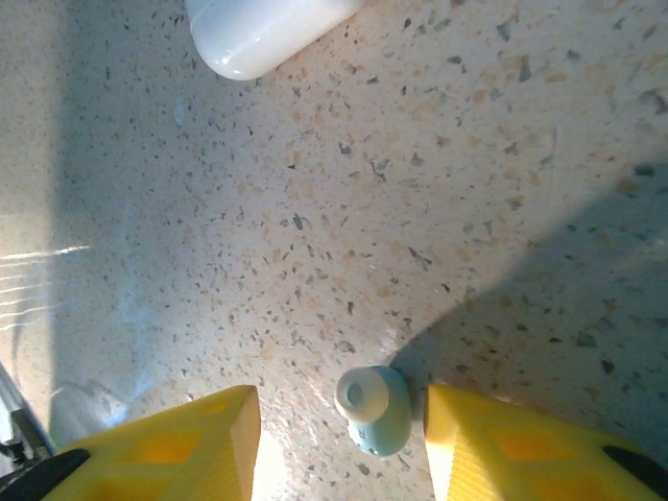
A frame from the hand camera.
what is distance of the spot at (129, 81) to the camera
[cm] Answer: 17.4
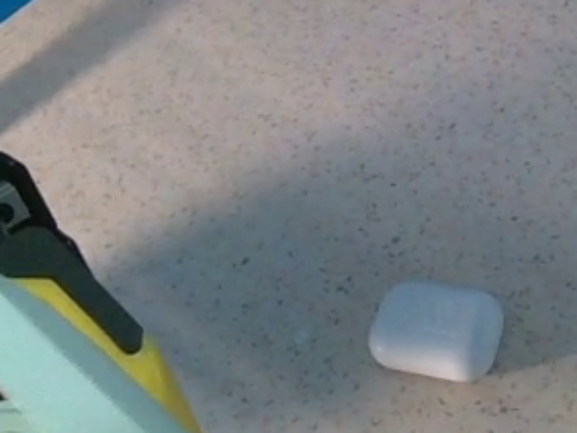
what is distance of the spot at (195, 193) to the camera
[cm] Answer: 49.8
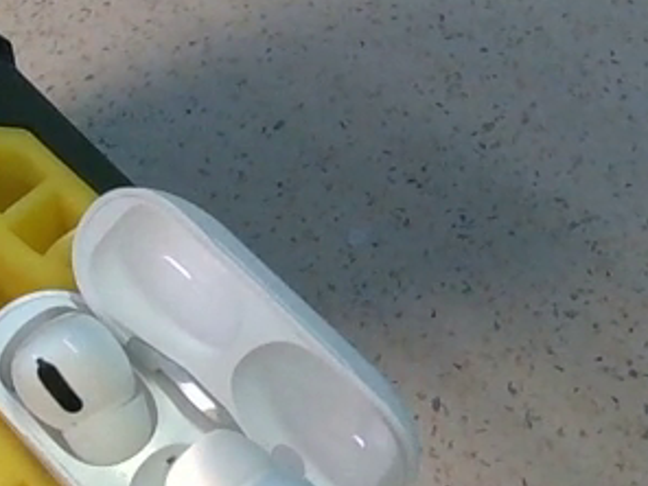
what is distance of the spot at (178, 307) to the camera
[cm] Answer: 12.0
